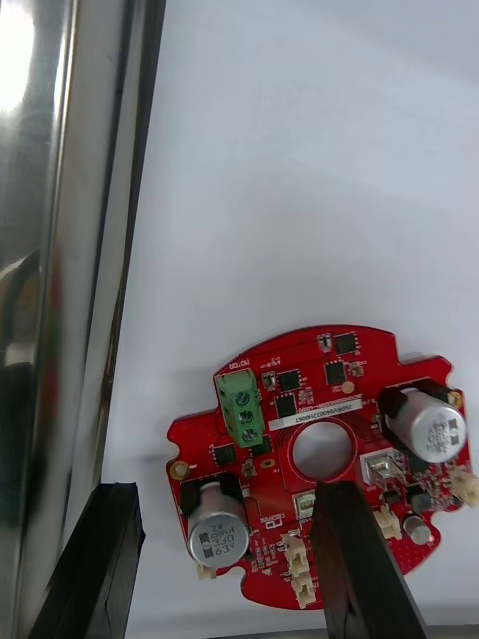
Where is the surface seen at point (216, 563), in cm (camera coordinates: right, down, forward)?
(-0.4, 6.5, 9.9)

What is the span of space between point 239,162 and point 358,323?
56mm

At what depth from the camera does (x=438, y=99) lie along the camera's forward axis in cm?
10.0

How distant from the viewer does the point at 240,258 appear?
10.3 centimetres

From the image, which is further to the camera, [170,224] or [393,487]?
[393,487]

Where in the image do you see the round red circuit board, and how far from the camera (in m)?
(299,389), 0.113 m

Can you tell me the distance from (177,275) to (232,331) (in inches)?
0.86

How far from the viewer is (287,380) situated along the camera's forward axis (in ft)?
0.366

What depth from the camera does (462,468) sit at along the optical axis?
0.120 metres

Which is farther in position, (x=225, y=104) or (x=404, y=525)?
(x=404, y=525)

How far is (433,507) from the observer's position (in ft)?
0.400

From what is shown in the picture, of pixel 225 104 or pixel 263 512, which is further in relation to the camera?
pixel 263 512

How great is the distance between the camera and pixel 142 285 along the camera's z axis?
3.98 inches

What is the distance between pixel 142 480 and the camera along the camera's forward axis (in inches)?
4.59

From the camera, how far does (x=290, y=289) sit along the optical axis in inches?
4.25

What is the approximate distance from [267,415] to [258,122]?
0.078 m

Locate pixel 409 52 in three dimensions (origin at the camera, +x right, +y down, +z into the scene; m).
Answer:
(0.045, -0.064, 0.096)

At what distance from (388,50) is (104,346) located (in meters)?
0.103
